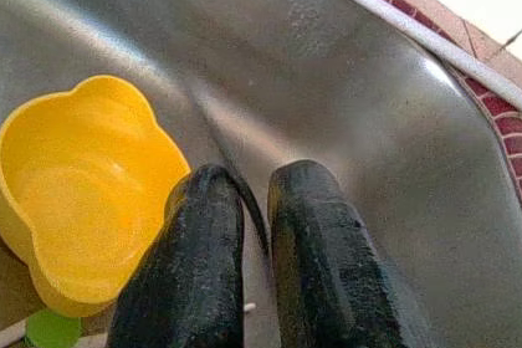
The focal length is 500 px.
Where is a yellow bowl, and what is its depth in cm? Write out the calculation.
Position in the image: (80, 185)
Edge pixels: (6, 244), (169, 137)
Size in the image = √((169 − 6)² + (244 − 137)²) = 195 px
True size ≈ 10.4 cm
Distance from the camera = focal length × true size ÷ size in the image = 500 × 10.4 ÷ 195 = 26.7 cm
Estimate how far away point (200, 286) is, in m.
0.06
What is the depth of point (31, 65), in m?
0.34
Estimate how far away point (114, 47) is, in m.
0.36
